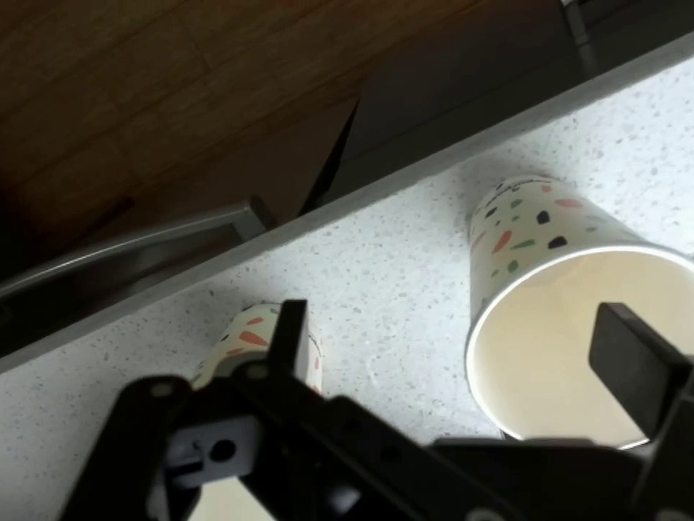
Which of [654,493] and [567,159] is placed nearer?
[654,493]

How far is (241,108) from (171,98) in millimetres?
157

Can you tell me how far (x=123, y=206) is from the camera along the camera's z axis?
1.270 metres

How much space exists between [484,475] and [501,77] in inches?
15.88

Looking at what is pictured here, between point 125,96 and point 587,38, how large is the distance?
42.05 inches

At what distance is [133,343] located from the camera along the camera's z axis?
335 mm

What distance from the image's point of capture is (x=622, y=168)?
26.0 cm

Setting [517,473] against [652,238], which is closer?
[517,473]

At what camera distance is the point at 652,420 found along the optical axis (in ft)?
0.425

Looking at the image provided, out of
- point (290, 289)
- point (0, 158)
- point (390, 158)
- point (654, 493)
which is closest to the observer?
point (654, 493)

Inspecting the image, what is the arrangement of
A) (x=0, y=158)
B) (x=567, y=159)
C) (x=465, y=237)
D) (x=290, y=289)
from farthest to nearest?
(x=0, y=158) > (x=290, y=289) > (x=465, y=237) > (x=567, y=159)

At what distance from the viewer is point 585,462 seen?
0.090 metres

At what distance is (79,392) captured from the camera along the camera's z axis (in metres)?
0.358

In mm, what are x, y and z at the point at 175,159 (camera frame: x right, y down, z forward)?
(-403, -237, 1247)

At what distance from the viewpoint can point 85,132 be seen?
1.237 meters

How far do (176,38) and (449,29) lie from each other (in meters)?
0.570

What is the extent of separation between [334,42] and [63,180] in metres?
0.737

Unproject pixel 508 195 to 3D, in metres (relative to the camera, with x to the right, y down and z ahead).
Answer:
(0.074, -0.030, 0.244)

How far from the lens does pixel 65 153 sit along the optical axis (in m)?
1.264

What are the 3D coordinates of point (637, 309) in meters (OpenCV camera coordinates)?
(0.120, 0.020, 0.219)

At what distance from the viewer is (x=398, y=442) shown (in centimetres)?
8.6

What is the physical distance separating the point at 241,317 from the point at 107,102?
3.582 ft

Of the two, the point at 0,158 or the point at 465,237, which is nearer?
the point at 465,237
